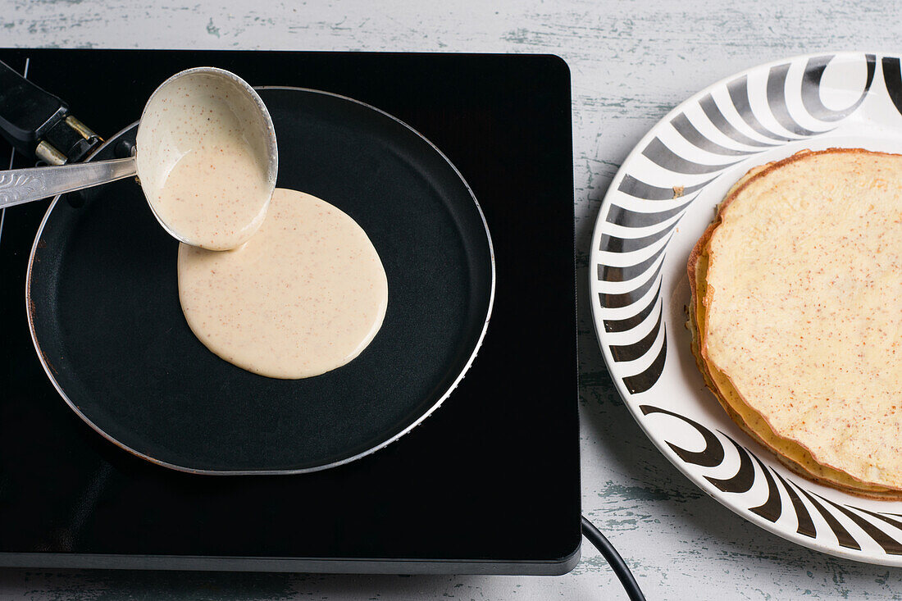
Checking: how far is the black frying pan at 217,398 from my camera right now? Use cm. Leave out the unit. 53.4
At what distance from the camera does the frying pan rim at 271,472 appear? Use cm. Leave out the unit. 50.8
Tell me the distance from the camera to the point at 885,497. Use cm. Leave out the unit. 55.0
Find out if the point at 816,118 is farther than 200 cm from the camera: No.
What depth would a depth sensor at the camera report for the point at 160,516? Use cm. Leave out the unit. 52.0
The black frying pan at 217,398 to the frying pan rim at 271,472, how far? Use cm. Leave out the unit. 5.1
